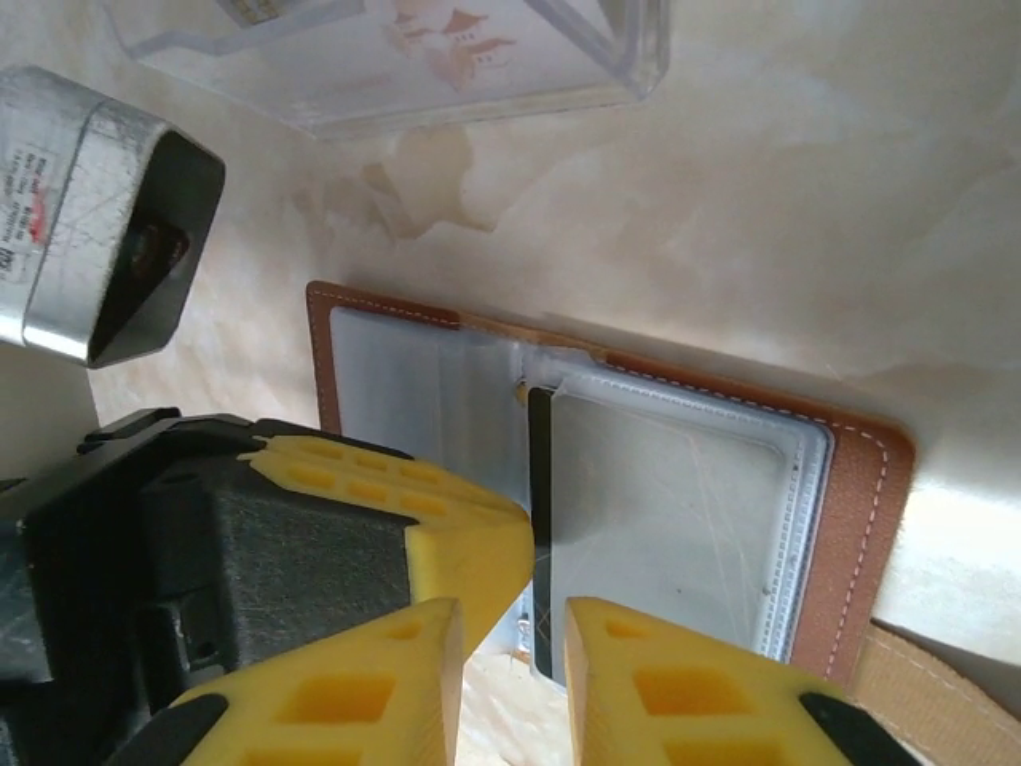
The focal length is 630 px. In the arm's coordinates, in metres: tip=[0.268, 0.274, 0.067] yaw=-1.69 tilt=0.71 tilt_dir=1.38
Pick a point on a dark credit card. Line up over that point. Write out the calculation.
Dark credit card: pixel (541, 481)
Going straight down, the gripper lands at: (668, 493)
Gap right in the image ≈ -0.032 m
Gap up in the image ≈ -0.009 m
Image right, in the arm's axes = (cos(yaw), sin(yaw)) = (cos(-1.69), sin(-1.69)) = (-0.119, -0.993)
Image up, in the arm's axes = (-sin(yaw), cos(yaw)) = (0.993, -0.119)
Move = gap right · image right + gap up · image up = -0.032 · (-0.119, -0.993) + (-0.009) · (0.993, -0.119) = (-0.005, 0.033) m
Goal = tip + move = (0.268, 0.274) + (-0.005, 0.033) = (0.263, 0.307) m
Distance to move = √((-0.005)² + 0.033²) = 0.033 m
Already lined up (within 0.02 m)? 0.033 ≥ 0.02, so no
